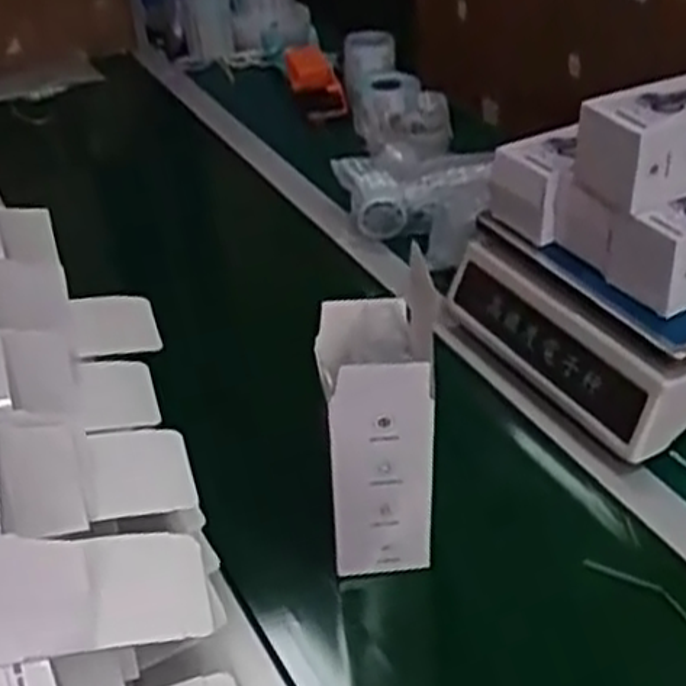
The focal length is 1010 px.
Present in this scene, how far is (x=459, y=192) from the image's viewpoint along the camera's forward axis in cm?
112.2

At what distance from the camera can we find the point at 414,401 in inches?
26.31

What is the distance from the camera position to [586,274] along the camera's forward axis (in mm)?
870

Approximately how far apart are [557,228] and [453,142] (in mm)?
449

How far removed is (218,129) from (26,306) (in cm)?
80.8

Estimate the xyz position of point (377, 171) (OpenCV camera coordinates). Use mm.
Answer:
(39, -191, 1147)

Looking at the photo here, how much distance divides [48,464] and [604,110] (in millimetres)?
527

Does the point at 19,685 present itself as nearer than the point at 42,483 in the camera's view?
Yes

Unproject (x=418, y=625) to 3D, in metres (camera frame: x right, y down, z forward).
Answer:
(0.075, 0.282, 0.995)

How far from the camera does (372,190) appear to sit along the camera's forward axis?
45.38 inches

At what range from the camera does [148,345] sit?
648 millimetres

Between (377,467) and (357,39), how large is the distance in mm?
842

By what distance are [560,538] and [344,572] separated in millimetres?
286

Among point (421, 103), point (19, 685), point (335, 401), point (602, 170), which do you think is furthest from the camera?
point (421, 103)

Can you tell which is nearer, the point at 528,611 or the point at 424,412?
the point at 424,412

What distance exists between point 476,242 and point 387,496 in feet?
1.030

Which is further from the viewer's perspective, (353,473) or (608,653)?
(608,653)

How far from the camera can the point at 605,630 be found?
0.985m

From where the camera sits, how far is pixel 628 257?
0.823 metres

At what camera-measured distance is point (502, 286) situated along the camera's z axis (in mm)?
916

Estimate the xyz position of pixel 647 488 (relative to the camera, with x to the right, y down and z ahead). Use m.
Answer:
(0.250, 0.119, 0.818)

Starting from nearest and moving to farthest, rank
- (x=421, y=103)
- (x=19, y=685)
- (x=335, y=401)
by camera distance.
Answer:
(x=19, y=685), (x=335, y=401), (x=421, y=103)

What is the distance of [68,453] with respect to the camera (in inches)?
19.40
